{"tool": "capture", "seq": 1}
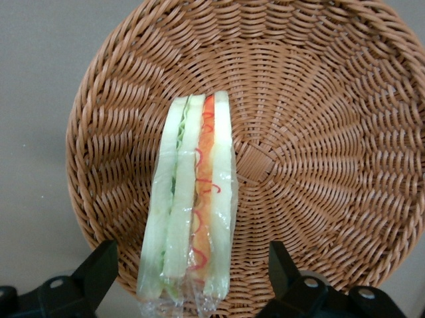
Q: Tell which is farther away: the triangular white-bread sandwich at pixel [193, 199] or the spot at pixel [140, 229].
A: the spot at pixel [140, 229]
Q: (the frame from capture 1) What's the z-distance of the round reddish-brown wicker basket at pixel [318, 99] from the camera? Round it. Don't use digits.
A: twenty-three centimetres
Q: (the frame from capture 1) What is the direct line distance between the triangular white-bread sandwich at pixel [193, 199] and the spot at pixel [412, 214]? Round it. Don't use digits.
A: nineteen centimetres
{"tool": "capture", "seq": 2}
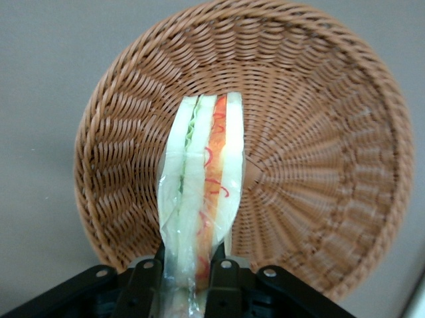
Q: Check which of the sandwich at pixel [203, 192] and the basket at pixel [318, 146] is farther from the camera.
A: the basket
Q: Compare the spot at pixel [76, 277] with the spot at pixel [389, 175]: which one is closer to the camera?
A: the spot at pixel [76, 277]
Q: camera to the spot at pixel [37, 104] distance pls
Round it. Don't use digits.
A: twenty-five centimetres
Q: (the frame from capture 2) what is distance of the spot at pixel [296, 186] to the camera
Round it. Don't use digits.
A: twenty-six centimetres
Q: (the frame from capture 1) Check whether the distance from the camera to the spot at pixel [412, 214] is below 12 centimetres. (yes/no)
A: no
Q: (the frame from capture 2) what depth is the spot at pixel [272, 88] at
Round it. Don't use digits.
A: twenty-five centimetres
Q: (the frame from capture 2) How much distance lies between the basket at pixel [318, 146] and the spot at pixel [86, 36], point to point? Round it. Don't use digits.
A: twenty-five centimetres
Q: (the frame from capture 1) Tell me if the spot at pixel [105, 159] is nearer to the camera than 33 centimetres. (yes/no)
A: yes
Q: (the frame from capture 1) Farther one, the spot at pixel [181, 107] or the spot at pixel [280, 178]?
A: the spot at pixel [280, 178]
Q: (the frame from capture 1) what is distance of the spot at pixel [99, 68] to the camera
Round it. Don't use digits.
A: eighteen centimetres
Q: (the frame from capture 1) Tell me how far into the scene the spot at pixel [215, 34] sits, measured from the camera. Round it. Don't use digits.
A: twenty-one centimetres
